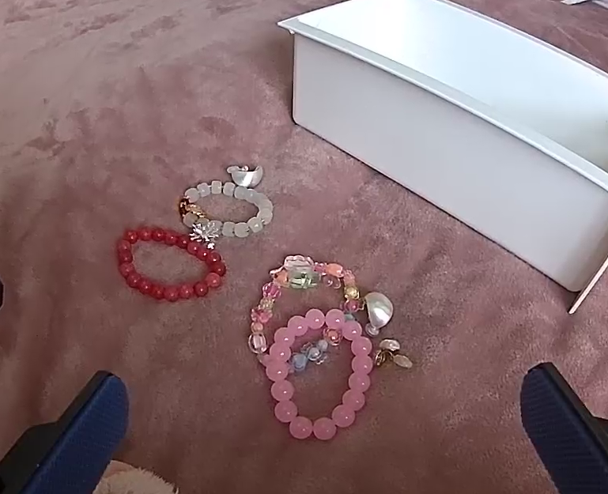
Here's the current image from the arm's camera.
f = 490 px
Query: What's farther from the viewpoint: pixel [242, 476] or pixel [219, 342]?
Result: Pixel [219, 342], it's more distant.
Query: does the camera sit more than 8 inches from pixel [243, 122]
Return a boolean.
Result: True
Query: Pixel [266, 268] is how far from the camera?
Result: Roughly 12.5 inches from the viewpoint.
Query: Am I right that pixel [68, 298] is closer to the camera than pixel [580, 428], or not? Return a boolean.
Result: False
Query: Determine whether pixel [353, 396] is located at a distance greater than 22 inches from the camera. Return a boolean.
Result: False
